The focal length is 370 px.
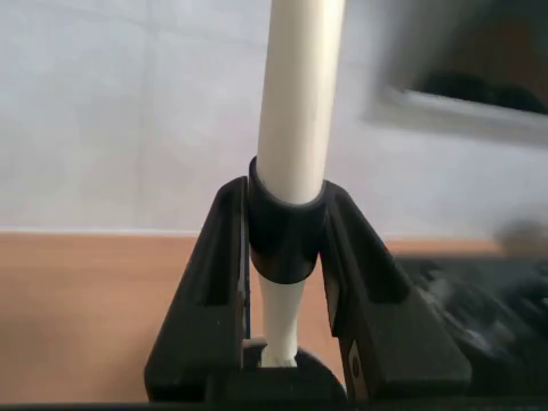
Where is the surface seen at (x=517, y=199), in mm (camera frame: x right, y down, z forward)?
(713, -18, 1107)

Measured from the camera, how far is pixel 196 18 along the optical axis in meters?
0.571

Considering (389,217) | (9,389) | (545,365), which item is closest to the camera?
(9,389)

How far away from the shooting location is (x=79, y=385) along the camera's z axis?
0.447 meters

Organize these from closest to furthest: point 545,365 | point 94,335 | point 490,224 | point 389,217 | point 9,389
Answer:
1. point 9,389
2. point 94,335
3. point 545,365
4. point 389,217
5. point 490,224

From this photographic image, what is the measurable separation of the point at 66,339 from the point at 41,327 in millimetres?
42

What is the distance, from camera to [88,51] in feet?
1.805

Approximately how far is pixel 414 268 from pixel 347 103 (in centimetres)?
42.3

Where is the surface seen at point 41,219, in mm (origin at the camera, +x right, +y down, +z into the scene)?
(-446, 27, 682)

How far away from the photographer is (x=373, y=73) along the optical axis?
71.8cm

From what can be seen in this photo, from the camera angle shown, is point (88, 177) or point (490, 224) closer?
point (88, 177)

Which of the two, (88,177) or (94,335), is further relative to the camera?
(88,177)

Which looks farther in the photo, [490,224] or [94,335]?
[490,224]

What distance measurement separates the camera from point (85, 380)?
45.5 cm

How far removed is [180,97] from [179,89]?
0.047ft

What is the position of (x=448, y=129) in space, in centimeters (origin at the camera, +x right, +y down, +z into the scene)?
(39.6, -17.3, 86.1)

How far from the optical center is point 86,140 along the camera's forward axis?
0.626 metres

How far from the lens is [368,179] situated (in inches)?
34.51

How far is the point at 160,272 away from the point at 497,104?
0.713m

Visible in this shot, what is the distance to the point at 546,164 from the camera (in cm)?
105.2

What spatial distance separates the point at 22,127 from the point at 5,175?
101 mm

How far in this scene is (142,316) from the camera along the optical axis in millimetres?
561

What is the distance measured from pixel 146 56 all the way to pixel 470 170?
820 mm
